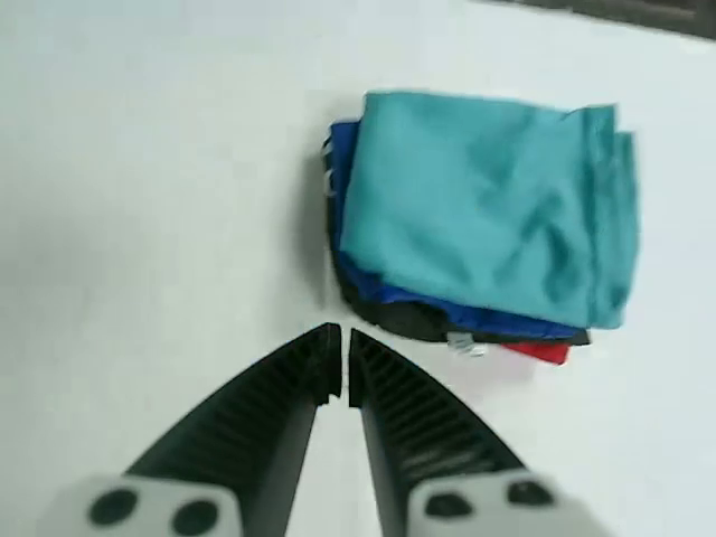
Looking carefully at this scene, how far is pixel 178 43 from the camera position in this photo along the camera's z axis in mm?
386

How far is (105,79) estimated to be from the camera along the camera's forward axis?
36.7cm

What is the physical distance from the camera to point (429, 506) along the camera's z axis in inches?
2.93

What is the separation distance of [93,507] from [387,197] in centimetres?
23.2

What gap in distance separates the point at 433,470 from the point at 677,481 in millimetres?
365

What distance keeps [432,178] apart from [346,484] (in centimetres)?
19.8

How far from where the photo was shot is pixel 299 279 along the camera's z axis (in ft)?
1.144

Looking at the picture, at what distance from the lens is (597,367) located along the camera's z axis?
1.220 ft

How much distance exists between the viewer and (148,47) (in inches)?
14.97

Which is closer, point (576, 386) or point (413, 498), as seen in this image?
point (413, 498)

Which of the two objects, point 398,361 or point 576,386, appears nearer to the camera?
point 398,361

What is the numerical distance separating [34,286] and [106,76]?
0.525ft

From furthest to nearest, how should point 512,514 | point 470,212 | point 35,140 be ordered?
1. point 35,140
2. point 470,212
3. point 512,514

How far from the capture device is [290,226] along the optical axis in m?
0.358

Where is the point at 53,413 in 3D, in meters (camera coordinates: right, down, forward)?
(-0.190, 0.086, 0.302)

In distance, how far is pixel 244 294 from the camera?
0.339 metres

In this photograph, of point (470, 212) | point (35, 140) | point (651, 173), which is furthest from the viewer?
point (651, 173)

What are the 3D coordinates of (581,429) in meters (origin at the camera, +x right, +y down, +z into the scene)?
(0.148, 0.113, 0.357)

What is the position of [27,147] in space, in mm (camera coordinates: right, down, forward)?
(-233, -83, 343)

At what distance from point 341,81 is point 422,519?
1.245 feet

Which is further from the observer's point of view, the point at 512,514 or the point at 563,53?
the point at 563,53

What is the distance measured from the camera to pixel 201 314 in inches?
13.04

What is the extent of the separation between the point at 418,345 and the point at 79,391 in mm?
215
